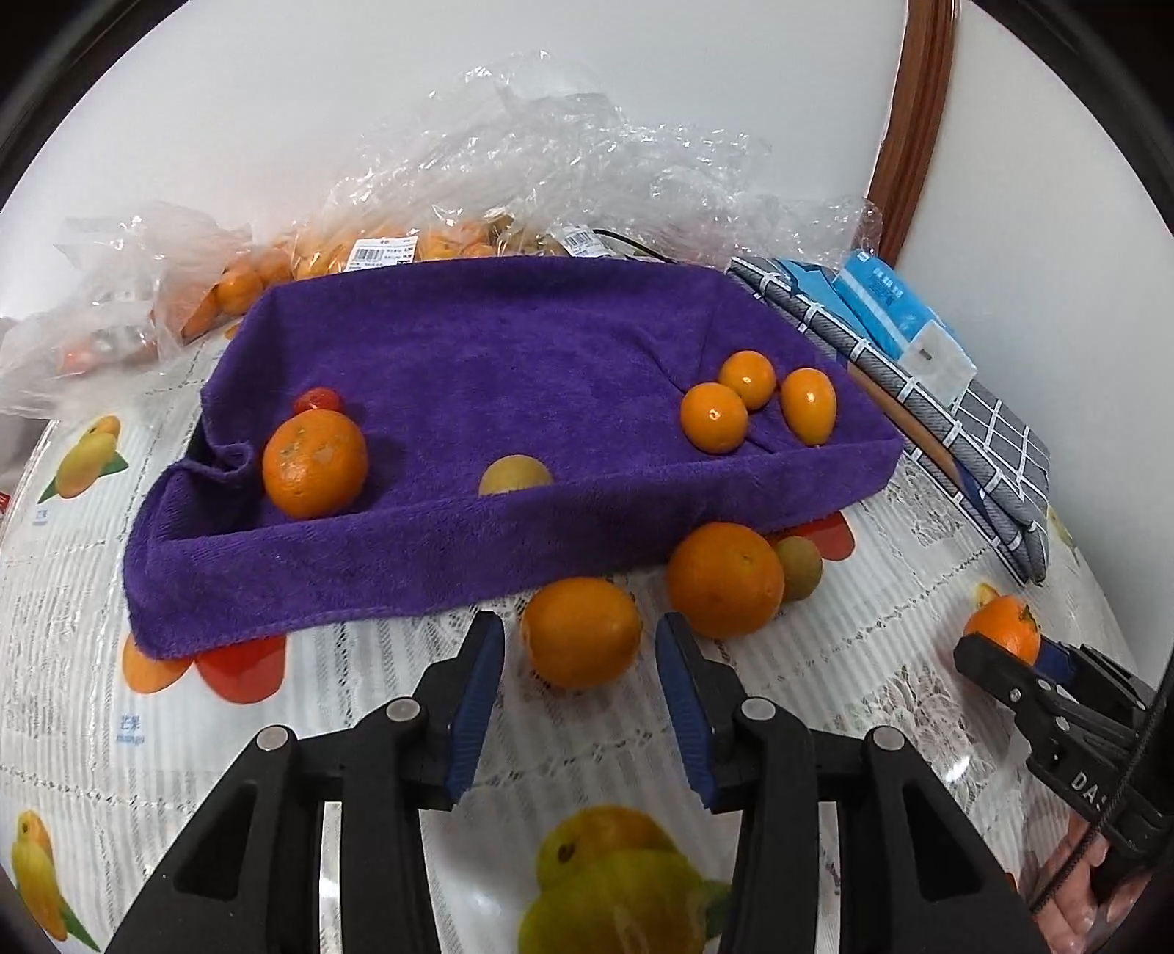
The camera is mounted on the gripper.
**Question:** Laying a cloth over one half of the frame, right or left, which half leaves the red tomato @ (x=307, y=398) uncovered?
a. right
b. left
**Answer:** a.

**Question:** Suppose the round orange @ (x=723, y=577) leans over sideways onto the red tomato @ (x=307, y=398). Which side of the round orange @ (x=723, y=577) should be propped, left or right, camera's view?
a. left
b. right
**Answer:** a.

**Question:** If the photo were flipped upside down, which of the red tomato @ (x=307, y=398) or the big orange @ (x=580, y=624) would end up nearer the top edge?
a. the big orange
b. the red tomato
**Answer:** a.

